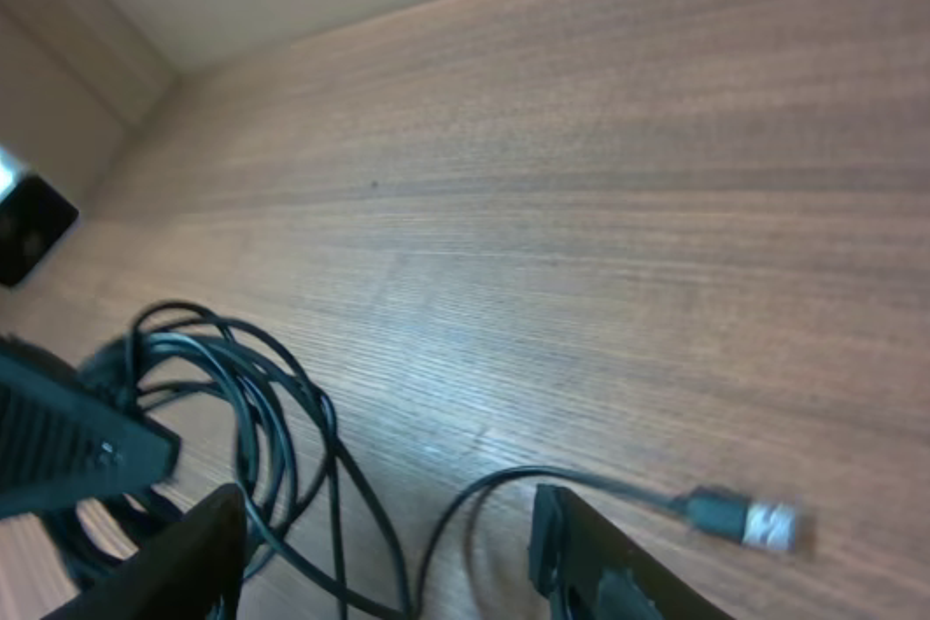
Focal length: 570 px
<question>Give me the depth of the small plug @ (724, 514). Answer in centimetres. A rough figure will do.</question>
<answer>~19 cm</answer>
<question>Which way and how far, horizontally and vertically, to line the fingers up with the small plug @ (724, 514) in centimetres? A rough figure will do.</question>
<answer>right by 11 cm / down by 7 cm</answer>
